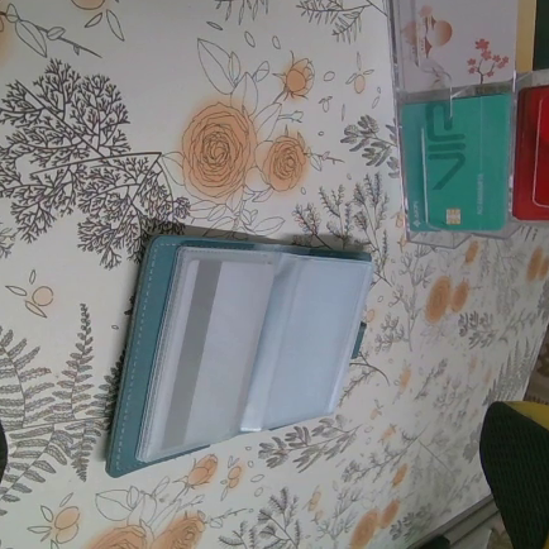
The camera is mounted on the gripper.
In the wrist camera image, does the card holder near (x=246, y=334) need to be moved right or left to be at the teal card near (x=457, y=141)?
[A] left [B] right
[B] right
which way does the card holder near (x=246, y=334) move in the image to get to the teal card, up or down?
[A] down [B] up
[B] up
